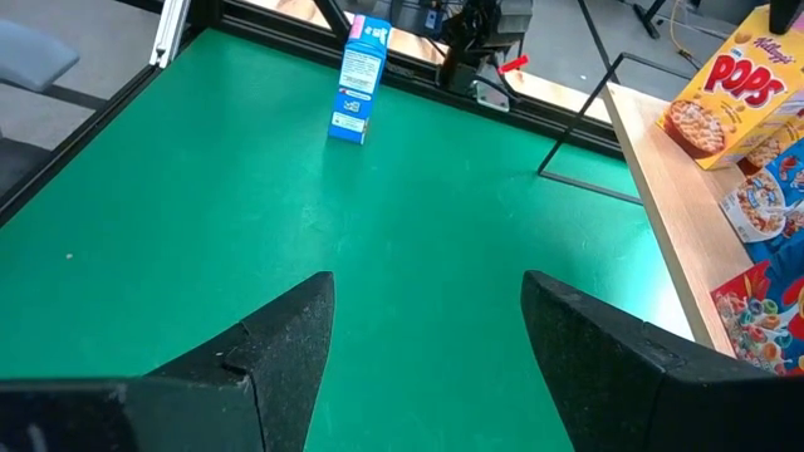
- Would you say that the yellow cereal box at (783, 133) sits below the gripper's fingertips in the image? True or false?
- false
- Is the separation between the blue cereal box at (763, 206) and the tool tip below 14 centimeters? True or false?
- false
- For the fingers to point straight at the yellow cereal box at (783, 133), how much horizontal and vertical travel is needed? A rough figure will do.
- right 34 centimeters; up 0 centimeters
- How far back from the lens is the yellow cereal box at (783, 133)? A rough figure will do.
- 37 centimeters
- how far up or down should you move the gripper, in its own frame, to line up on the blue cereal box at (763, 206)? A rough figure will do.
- down 4 centimeters
